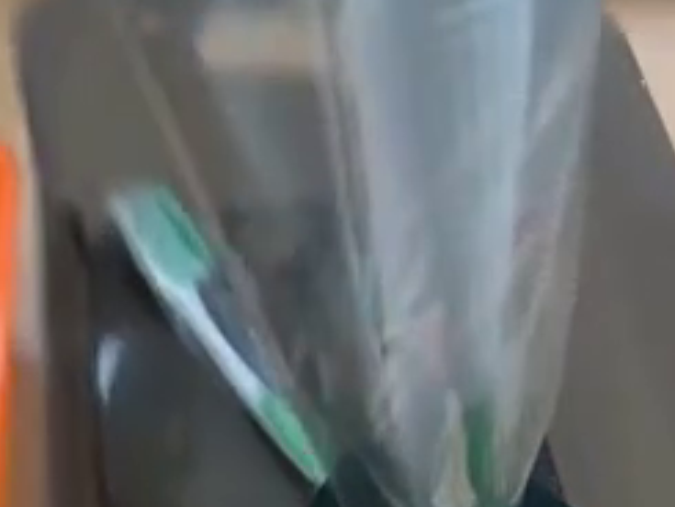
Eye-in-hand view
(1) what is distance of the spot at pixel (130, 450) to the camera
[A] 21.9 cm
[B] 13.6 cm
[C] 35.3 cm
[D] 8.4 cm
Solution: A
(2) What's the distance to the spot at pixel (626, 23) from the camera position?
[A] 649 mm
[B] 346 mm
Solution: B
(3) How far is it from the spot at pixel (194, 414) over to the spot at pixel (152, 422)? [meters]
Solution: 0.011 m
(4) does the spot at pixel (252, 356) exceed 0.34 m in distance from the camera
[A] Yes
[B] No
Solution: B
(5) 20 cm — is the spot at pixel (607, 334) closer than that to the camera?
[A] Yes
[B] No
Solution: B
